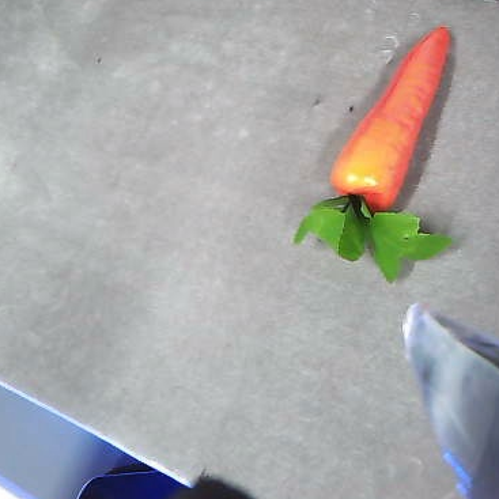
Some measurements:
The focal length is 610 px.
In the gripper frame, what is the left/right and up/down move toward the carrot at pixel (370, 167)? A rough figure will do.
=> Shift 97 mm to the right and 35 mm down.
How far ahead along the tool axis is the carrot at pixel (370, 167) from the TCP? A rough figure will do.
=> Around 219 mm forward.
